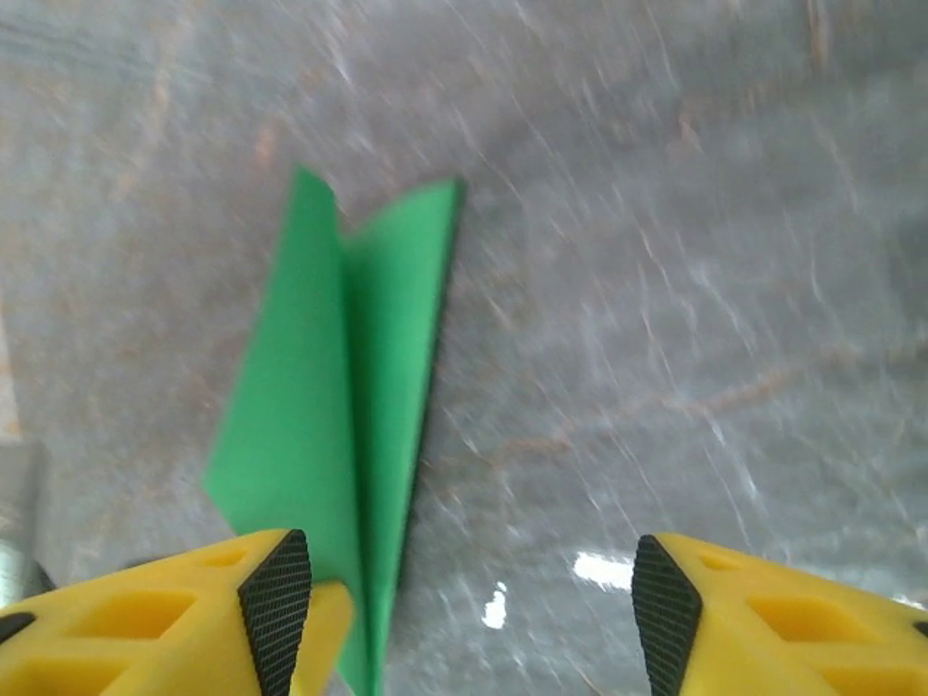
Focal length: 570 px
The left/right gap between the gripper fingers and the green sheet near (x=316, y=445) measures fifty millimetres to the left.
Along the gripper's pointing direction, the green sheet lies ahead of the fingertips by eighty-three millimetres.
